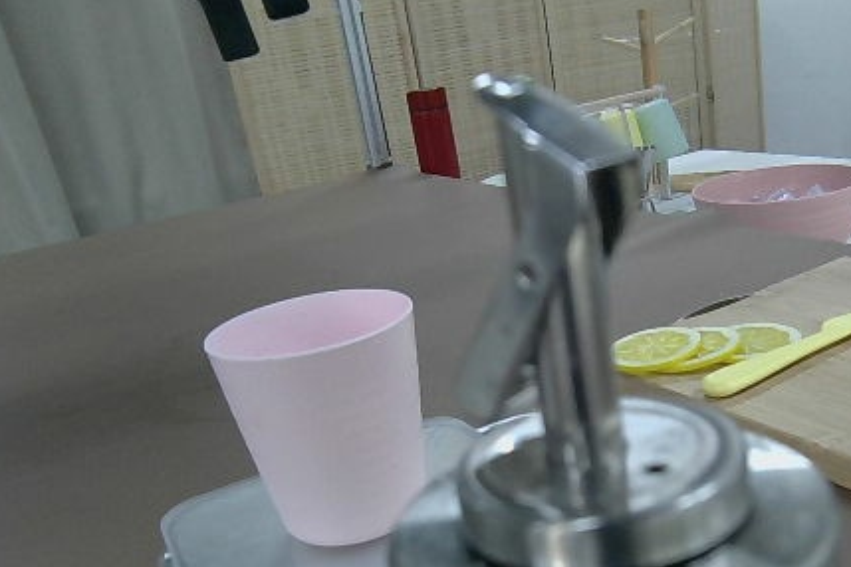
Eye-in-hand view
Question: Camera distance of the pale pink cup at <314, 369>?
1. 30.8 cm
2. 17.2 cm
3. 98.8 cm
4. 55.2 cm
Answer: 1.

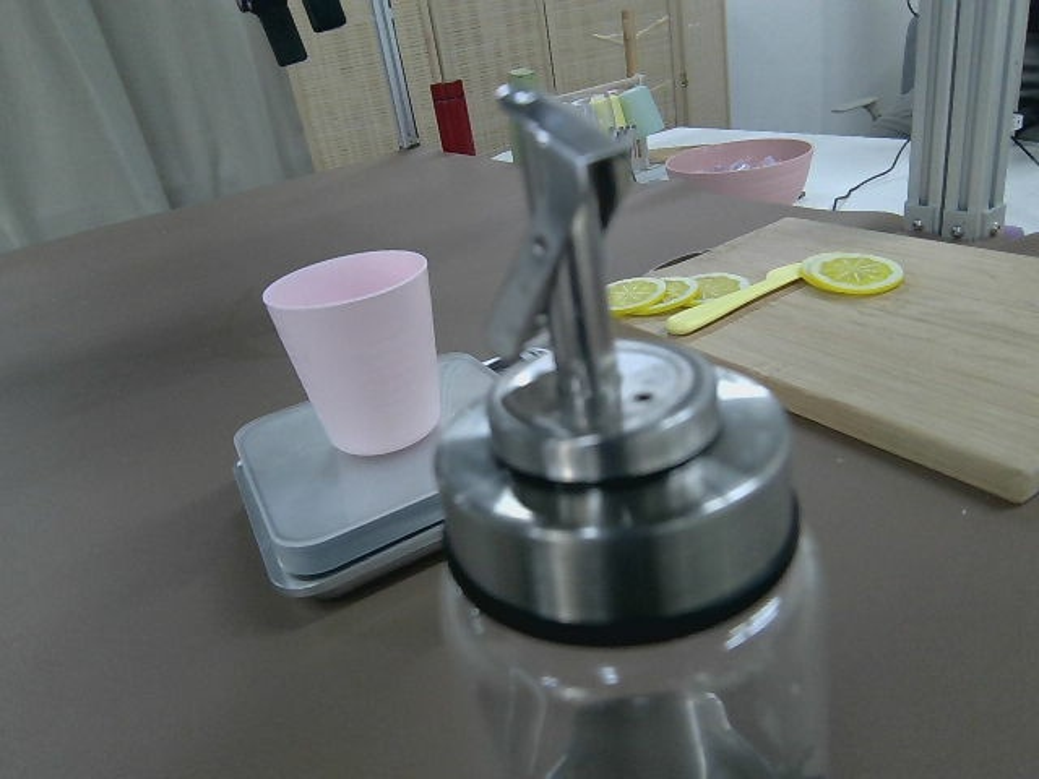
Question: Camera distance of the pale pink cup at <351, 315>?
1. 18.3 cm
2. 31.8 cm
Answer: 2.

